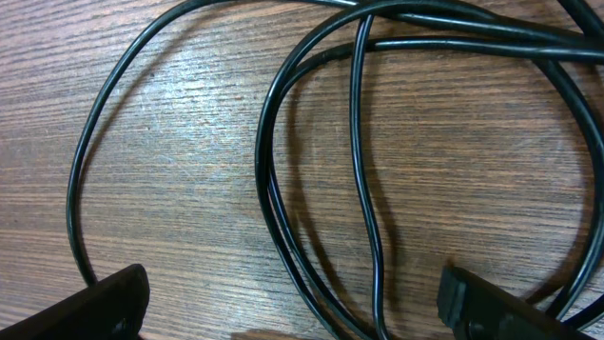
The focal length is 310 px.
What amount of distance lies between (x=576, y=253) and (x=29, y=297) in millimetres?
245

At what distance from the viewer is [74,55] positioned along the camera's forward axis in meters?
0.130

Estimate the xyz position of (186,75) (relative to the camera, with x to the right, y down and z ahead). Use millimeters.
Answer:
(-43, -35, 115)

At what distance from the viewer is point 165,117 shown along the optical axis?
0.121m

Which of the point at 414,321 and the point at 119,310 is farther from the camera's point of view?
the point at 414,321

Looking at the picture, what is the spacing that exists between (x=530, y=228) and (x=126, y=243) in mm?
154

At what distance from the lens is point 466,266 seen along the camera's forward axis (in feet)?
0.313

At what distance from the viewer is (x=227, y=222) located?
0.393 ft

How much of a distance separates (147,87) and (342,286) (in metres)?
0.106

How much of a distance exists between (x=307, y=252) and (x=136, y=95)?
3.63 inches

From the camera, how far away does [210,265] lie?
125mm

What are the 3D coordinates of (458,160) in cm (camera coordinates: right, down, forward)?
(4.6, -0.3, 9.1)

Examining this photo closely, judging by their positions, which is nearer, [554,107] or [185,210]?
[554,107]

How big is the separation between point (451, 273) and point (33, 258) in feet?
0.657

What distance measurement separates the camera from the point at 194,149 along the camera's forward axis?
119 millimetres

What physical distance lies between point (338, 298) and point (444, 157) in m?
0.061

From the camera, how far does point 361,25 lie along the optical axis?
8.9 centimetres

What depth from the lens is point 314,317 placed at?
0.115 meters

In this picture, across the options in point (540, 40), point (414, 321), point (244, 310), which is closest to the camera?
point (540, 40)

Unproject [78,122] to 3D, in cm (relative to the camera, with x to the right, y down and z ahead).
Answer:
(-10.0, -2.1, 13.6)

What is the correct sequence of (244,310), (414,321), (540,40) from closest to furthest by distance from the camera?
1. (540,40)
2. (414,321)
3. (244,310)

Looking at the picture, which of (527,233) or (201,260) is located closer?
(527,233)

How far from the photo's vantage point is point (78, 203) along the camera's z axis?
14.4cm
